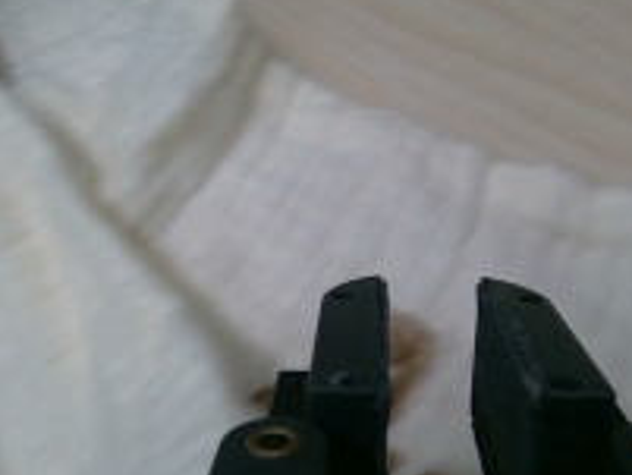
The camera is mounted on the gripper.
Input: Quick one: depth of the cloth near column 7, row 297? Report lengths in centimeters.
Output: Approx. 17.5 centimeters.
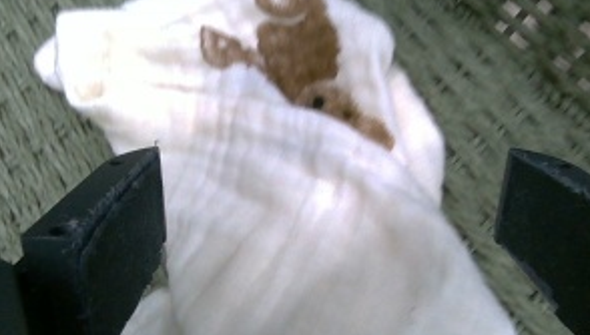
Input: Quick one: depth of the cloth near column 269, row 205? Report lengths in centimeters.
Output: Approx. 13.6 centimeters.
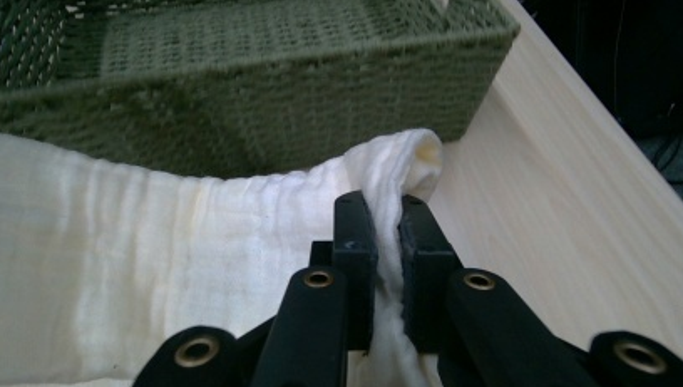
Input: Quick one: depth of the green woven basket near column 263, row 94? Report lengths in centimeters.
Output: Approx. 23.1 centimeters.
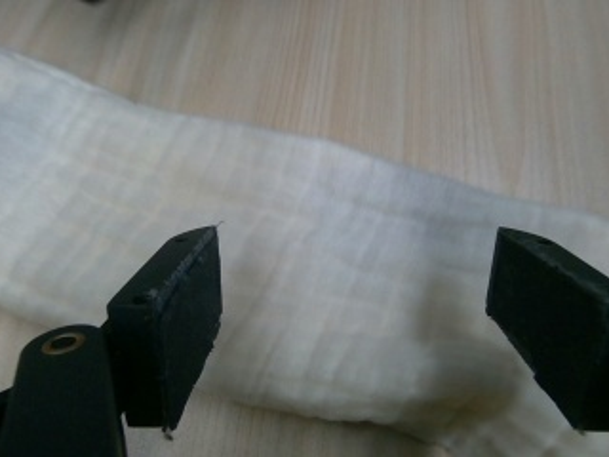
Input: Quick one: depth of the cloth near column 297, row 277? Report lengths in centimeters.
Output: Approx. 12.8 centimeters.
